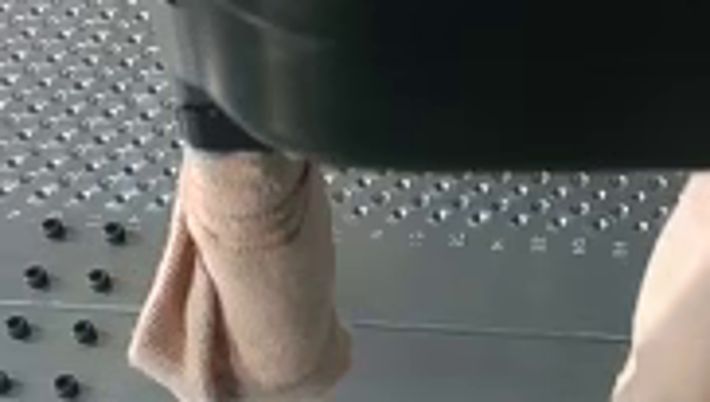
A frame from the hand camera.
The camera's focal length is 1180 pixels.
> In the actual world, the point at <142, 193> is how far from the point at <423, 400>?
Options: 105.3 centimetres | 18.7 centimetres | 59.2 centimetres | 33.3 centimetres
18.7 centimetres
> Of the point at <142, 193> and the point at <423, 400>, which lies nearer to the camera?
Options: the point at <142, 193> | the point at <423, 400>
the point at <423, 400>
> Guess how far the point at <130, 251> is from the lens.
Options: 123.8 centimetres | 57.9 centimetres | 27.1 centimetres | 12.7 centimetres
57.9 centimetres
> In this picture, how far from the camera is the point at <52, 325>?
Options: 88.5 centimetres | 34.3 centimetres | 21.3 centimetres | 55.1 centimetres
55.1 centimetres
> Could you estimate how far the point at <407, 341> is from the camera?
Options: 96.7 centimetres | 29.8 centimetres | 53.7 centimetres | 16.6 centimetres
53.7 centimetres
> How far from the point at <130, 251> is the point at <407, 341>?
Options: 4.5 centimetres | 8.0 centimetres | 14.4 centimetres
14.4 centimetres
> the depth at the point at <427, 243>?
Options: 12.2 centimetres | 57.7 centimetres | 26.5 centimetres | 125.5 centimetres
57.7 centimetres
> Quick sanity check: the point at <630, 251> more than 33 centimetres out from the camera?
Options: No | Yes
Yes
